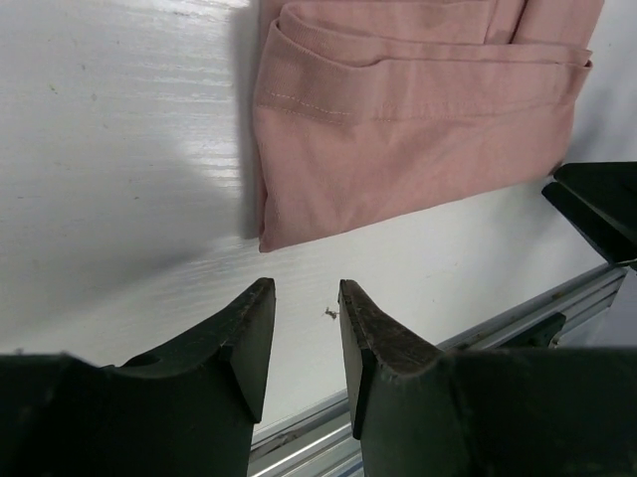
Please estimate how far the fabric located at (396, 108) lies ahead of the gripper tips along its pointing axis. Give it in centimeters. 7.8 cm
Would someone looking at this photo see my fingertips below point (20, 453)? no
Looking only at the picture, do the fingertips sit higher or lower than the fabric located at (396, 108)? lower
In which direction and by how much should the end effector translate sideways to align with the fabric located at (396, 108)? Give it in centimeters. 4.0 cm right
